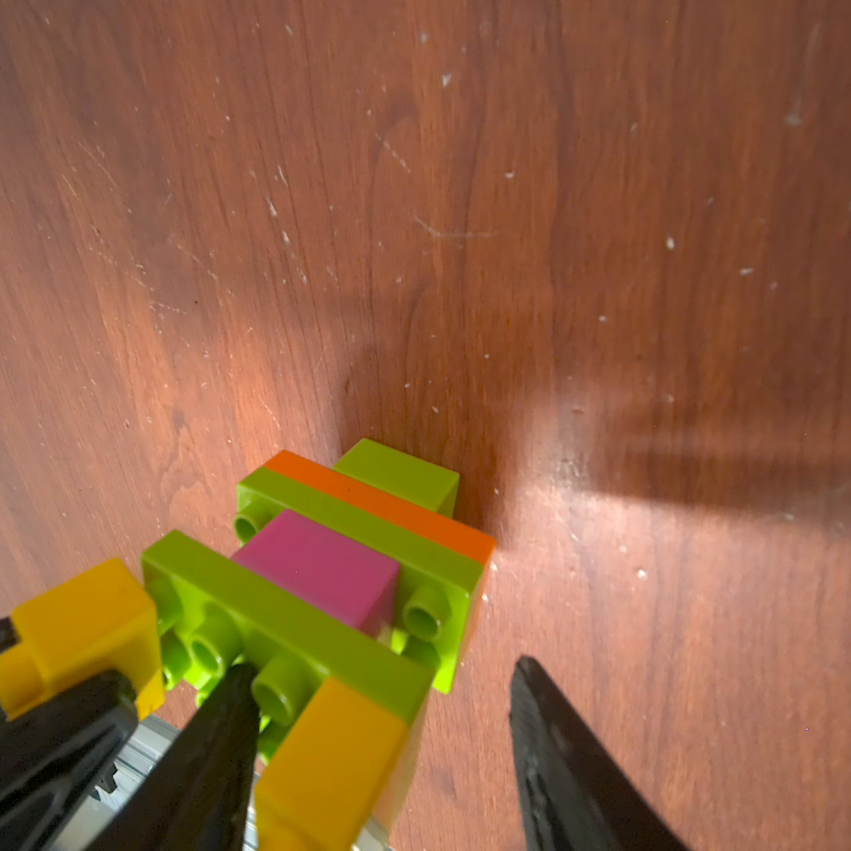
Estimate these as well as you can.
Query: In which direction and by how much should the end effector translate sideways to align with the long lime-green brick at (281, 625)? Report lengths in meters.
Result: The lateral move that lines the hand up with the long lime-green brick at (281, 625) is 0.020 m left.
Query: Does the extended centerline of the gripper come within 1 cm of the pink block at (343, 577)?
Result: No
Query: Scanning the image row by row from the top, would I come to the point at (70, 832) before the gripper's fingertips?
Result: No.
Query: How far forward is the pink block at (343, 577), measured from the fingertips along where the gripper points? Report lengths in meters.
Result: Depth-wise, along the approach, the pink block at (343, 577) lies in front of the fingers by 0.010 m.
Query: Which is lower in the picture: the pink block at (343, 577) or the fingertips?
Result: In the picture, the fingertips appear lower than the pink block at (343, 577).
